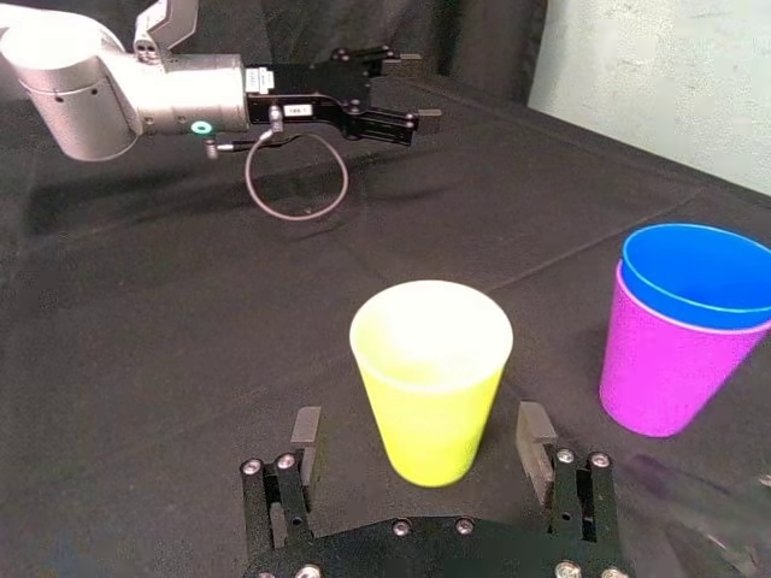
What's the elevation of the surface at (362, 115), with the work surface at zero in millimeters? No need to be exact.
93 millimeters
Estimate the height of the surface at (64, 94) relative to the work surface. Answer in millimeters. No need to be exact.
128 millimeters
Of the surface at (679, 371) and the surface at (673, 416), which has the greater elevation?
The surface at (679, 371)
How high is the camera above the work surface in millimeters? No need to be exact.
212 millimeters
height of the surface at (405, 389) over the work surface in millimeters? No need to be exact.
84 millimeters
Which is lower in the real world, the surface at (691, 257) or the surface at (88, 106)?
The surface at (691, 257)
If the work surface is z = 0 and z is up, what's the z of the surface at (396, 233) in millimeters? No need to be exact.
0 millimeters
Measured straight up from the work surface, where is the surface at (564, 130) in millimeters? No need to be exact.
0 millimeters
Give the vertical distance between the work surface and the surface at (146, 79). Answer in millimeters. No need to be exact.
130 millimeters
